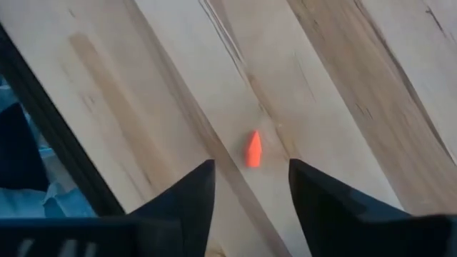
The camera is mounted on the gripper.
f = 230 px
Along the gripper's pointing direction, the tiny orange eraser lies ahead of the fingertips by 54 mm.
